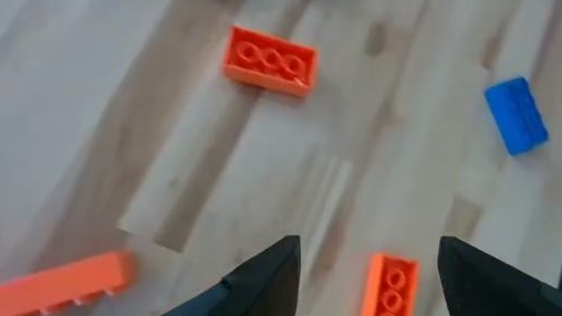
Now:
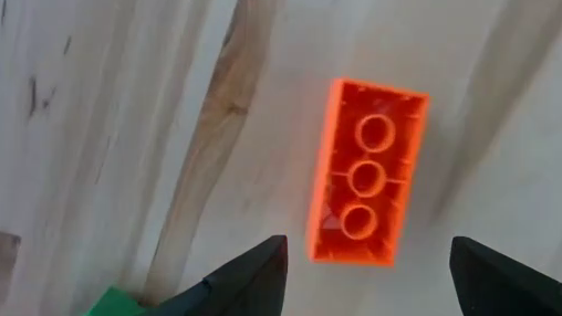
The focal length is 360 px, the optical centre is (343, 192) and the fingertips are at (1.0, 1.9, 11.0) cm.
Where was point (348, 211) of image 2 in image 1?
out of view
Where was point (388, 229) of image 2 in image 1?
out of view
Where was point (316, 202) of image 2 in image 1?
[370, 312]
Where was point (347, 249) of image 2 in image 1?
out of view
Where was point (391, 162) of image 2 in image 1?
[403, 294]
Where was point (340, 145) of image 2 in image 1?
[381, 284]
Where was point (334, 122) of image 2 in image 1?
[379, 272]
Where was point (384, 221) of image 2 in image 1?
out of view
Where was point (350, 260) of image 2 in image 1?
out of view
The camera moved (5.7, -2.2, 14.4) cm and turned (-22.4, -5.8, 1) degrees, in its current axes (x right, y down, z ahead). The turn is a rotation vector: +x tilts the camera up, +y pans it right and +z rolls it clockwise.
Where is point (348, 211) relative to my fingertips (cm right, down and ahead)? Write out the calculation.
Match in image 1: out of view, so can't triangulate
Depth by eye ≈ 13.5 cm
Right of the camera = (x - centre x) × depth / focal length = (348 - 343) × 13.5 / 360 = 0.2 cm
Down from the camera = (y - centre y) × depth / focal length = (211 - 192) × 13.5 / 360 = 0.7 cm
Offset = (right, down, depth) - fingertips = (0.2, 0.7, 13.5) - (1.0, 1.9, 11.0) = (-0.8, -1.2, 2.5) cm
Would closing now pinch that exact spot? no
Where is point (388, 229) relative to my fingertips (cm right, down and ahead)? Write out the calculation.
Match in image 1: out of view, so can't triangulate
Depth by eye ≈ 13.9 cm
Right of the camera = (x - centre x) × depth / focal length = (388 - 343) × 13.9 / 360 = 1.7 cm
Down from the camera = (y - centre y) × depth / focal length = (229 - 192) × 13.9 / 360 = 1.4 cm
Offset = (right, down, depth) - fingertips = (1.7, 1.4, 13.9) - (1.0, 1.9, 11.0) = (0.7, -0.5, 2.9) cm
Would closing now pinch that exact spot? no
